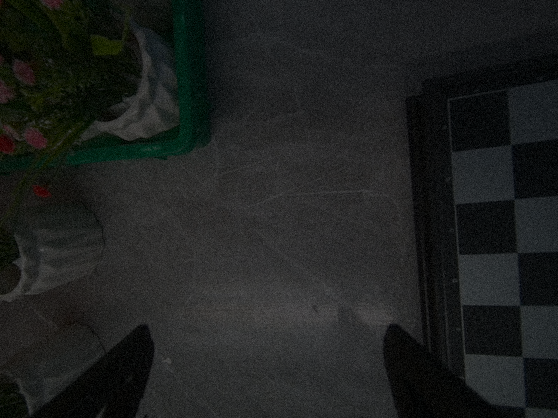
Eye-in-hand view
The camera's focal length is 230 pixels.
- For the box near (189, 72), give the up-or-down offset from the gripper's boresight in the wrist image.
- Up by 0.092 m.
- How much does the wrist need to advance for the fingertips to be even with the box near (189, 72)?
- 0.153 m.
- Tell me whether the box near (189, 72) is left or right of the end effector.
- Left.
